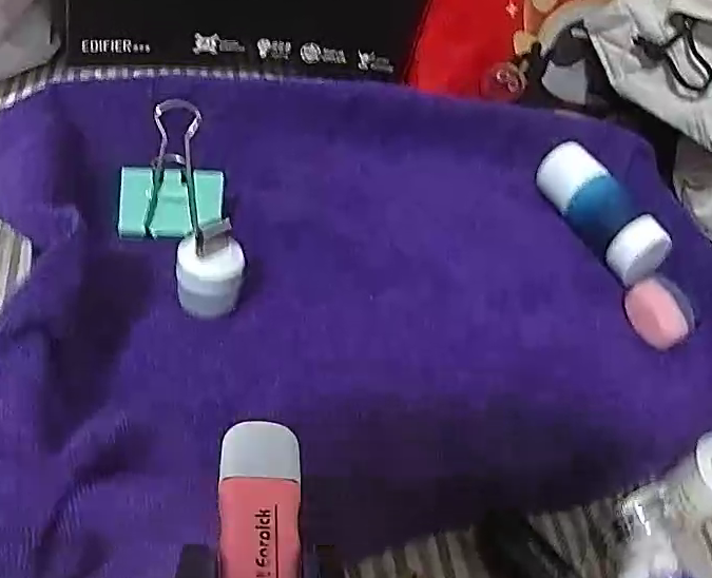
Q1. Is the surface at (x=430, y=340) at a shallower depth than the surface at (x=561, y=131)?
A1. Yes

Q2. Which has the larger distance to the camera, the surface at (x=107, y=21) or the purple towel near (x=373, y=343)?
A2. surface at (x=107, y=21)

Q3. Looking at this photo, would you say the surface at (x=7, y=401) is nearer to the camera than the surface at (x=515, y=376)?
A3. Yes

Q4. Depth of the surface at (x=15, y=248) from the viewer in cm? Leave out the unit.
A4. 23.7

Q5. In three-dimensional space, how far apart are the purple towel near (x=373, y=343) and the surface at (x=515, y=376) in cm? Leave out the unit.
A5. 5.9

